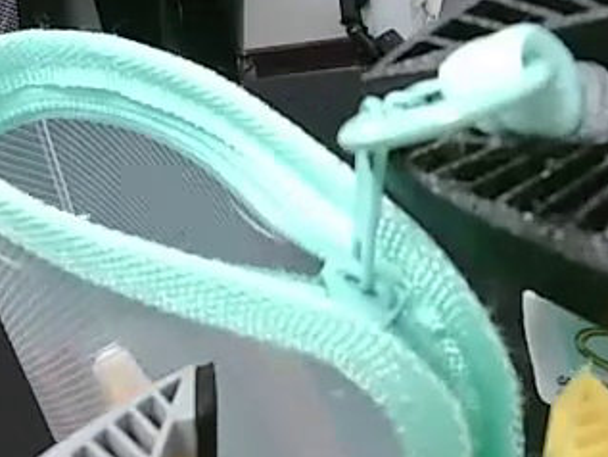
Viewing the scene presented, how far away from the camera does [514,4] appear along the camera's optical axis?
121 mm

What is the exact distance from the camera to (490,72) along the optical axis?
0.341 feet

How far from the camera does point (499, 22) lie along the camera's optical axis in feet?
0.406

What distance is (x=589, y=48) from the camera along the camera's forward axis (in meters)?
0.114

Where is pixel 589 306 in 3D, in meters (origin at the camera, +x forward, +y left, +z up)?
(0.095, -0.030, -0.008)

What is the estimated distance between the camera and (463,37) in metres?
0.126

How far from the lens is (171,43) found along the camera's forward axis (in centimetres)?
164.1

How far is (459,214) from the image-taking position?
108mm

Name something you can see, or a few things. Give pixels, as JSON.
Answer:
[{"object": "pouch", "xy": [294, 317]}]

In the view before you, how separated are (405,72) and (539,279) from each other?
0.125 ft

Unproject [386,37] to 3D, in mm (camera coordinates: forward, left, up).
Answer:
(1587, -147, 343)

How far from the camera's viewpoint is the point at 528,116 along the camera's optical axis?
0.347ft
